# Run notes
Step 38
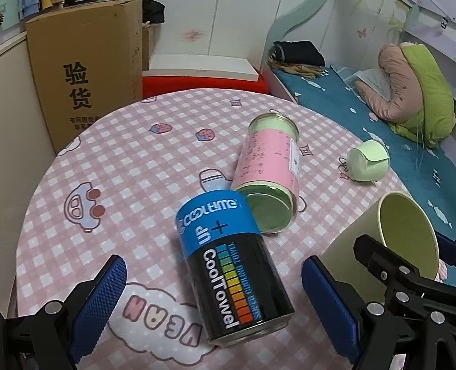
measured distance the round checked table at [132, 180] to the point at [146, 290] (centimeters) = 13.4
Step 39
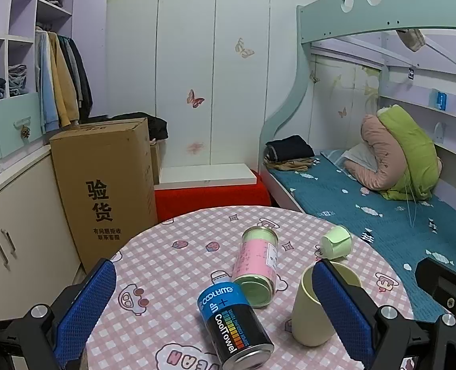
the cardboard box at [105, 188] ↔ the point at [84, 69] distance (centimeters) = 94.2
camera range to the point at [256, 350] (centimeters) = 22.5
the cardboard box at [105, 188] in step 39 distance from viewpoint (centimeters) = 105.7
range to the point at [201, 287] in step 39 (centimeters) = 38.8
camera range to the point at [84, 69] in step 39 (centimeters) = 133.1
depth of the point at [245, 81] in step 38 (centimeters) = 137.1
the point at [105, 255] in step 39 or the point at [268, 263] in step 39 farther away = point at [105, 255] in step 39
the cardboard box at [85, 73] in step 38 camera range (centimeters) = 79.9
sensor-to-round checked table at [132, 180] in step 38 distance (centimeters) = 27.5
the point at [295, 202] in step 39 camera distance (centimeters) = 134.9
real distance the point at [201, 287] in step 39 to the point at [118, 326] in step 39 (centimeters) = 15.4
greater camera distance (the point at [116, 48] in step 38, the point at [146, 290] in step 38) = point at [116, 48] in step 38
